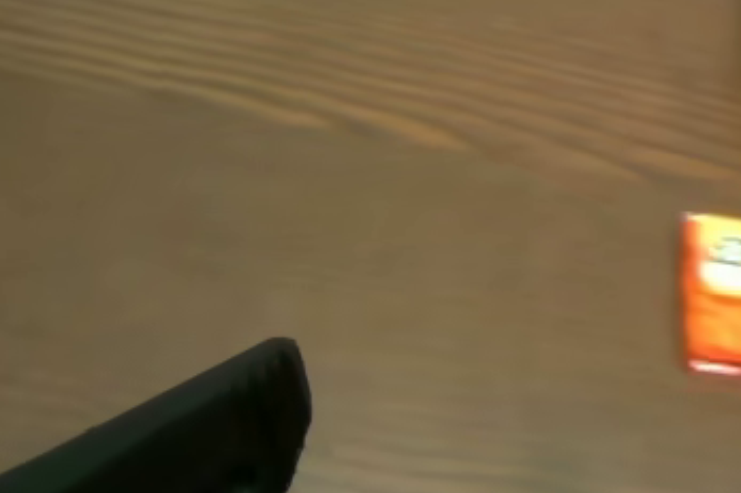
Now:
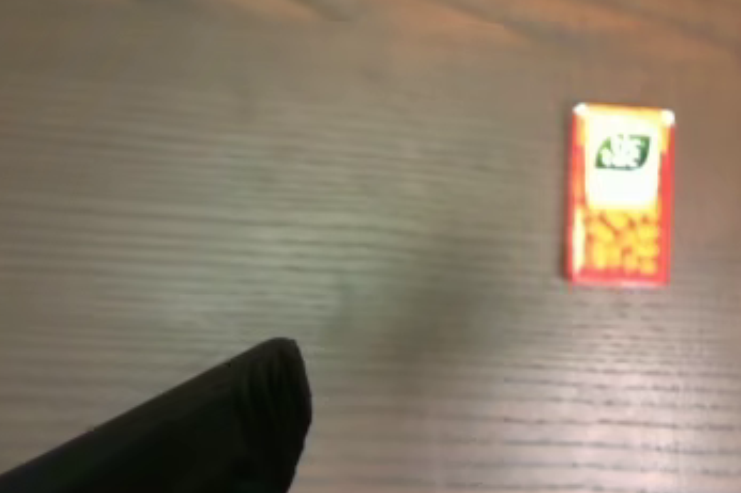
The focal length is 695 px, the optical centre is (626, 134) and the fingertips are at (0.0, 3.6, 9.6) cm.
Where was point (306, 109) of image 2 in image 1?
[470, 219]
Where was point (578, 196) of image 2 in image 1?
[694, 289]
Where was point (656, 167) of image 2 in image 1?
out of view
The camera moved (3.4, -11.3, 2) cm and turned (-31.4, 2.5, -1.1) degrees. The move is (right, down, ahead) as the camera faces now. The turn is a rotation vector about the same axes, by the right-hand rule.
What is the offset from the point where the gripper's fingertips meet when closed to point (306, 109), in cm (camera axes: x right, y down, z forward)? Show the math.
Match in image 1: (470, 219)
Lens distortion: small
Without the rotation = (470, 219) rotated by (31.4, -2.5, 1.1) degrees = (423, -187)
Parallax in y = -187 - 109 = -296 px
Pixels from centre = -187 - 134 = -321 px
Depth = (focal length · move down - pixels from centre · move ahead) / parallax = (695 · (-11.3) - (-321) · 2) / (-296) = (-7853.5 - (-642)) / (-296) = -7211.5 / (-296) = 24.4 cm
Right of the camera = (x - centre x) · depth / focal length = (306 - 626) · 24.4 / 695 = -11.2 cm
Down from the camera = (y - centre y) · depth / focal length = (109 - 134) · 24.4 / 695 = -0.9 cm
From the fingertips = (right, down, depth) - fingertips = (-11.2, -0.9, 24.4) - (0.0, 3.6, 9.6) = (-11.2, -4.5, 14.8) cm
If I closed now, would that point be between the fingertips? no
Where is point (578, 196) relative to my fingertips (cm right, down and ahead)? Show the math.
Match in image 1: (694, 289)
Lens distortion: small
Without the rotation = (694, 289) rotated by (31.4, -2.5, 1.1) degrees = (665, -102)
Parallax in y = -102 - 196 = -298 px
Pixels from centre = -102 - 134 = -236 px
Depth = (focal length · move down - pixels from centre · move ahead) / parallax = (695 · (-11.3) - (-236) · 2) / (-298) = (-7853.5 - (-472)) / (-298) = -7381.5 / (-298) = 24.8 cm
Right of the camera = (x - centre x) · depth / focal length = (578 - 626) · 24.8 / 695 = -1.7 cm
Down from the camera = (y - centre y) · depth / focal length = (196 - 134) · 24.8 / 695 = 2.2 cm
From the fingertips = (right, down, depth) - fingertips = (-1.7, 2.2, 24.8) - (0.0, 3.6, 9.6) = (-1.7, -1.4, 15.2) cm
If I closed now, would that point be between the fingertips? no
